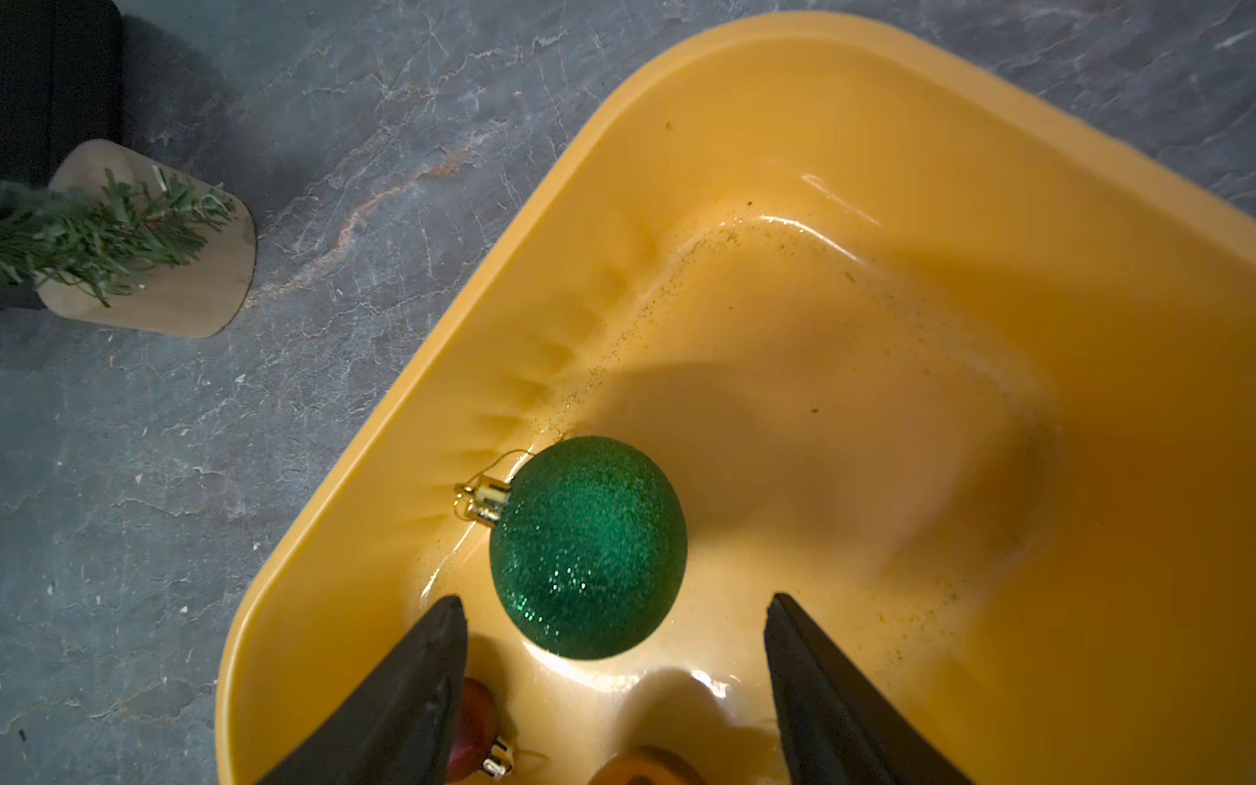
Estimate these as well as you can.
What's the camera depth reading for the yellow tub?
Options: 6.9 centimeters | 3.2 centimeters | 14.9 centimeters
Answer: 14.9 centimeters
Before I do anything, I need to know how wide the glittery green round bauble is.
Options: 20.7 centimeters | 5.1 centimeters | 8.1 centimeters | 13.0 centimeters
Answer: 5.1 centimeters
